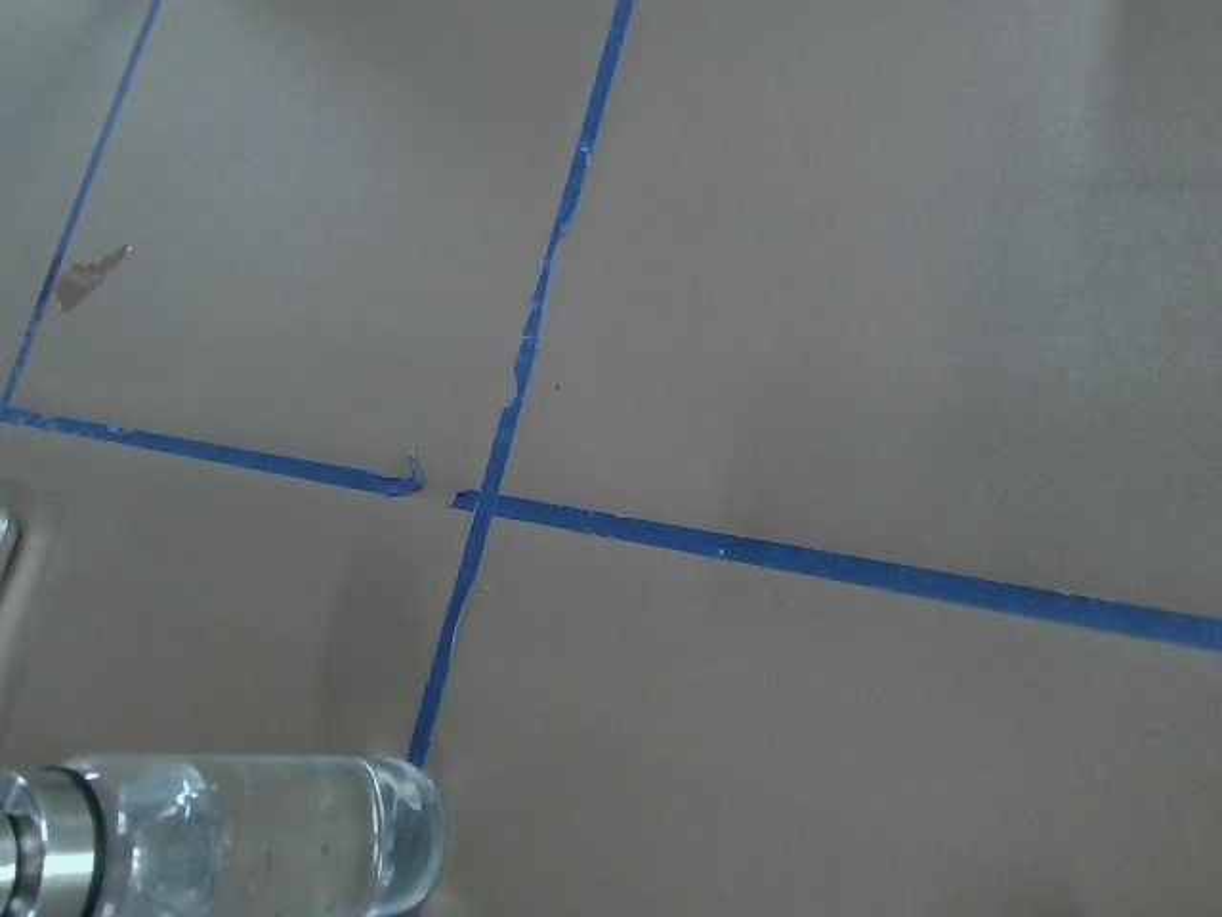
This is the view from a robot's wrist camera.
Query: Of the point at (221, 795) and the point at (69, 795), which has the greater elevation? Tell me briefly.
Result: Of the point at (221, 795) and the point at (69, 795), the point at (69, 795) is higher.
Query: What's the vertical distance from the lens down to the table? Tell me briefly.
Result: The lens's height over the table is 32.6 centimetres.
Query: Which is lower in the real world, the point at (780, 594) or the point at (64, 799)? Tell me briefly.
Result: Of the point at (780, 594) and the point at (64, 799), the point at (780, 594) is lower.
